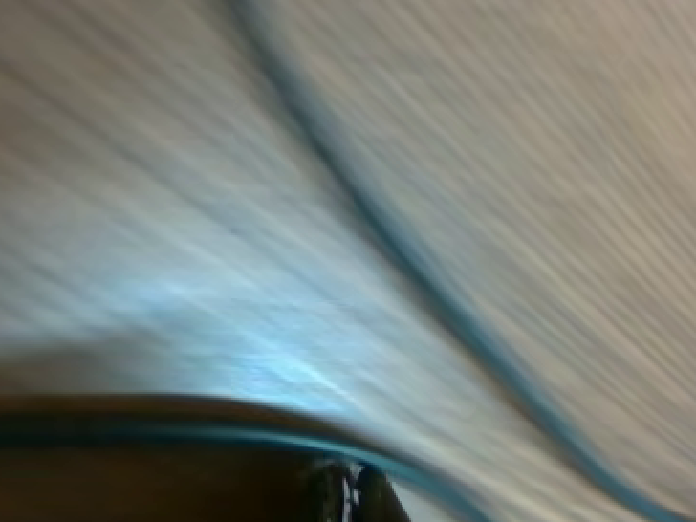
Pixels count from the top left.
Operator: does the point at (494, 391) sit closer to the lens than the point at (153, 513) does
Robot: Nope.
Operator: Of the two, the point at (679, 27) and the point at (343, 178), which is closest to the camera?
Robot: The point at (343, 178).
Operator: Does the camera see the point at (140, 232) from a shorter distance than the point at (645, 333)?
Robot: Yep.
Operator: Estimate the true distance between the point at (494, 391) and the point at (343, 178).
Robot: 2.1 inches.
